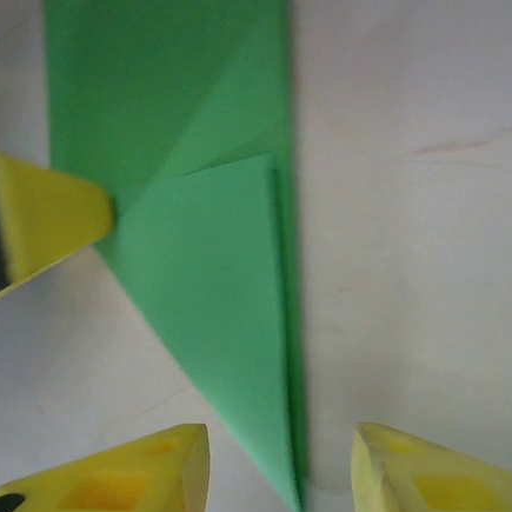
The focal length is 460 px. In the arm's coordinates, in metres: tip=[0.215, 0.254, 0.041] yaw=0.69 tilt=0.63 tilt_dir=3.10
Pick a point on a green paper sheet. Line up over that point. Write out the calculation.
Green paper sheet: pixel (167, 91)
Where the gripper would land: (334, 405)
Error right in the image ~ -0.054 m
Error up in the image ~ 0.089 m
Image right, in the arm's axes = (cos(yaw), sin(yaw)) = (cos(0.69), sin(0.69)) = (0.771, 0.637)
Image up, in the arm's axes = (-sin(yaw), cos(yaw)) = (-0.637, 0.771)
Move = error right * image right + error up * image up = -0.054 * (0.771, 0.637) + 0.089 * (-0.637, 0.771) = (-0.098, 0.034) m
New position = tip + move = (0.215, 0.254) + (-0.098, 0.034) = (0.117, 0.288) m
Length of the move = sqrt((-0.098)**2 + 0.034**2) = 0.104 m
Already lined up (within 0.02 m)? 0.104 >= 0.02, so no
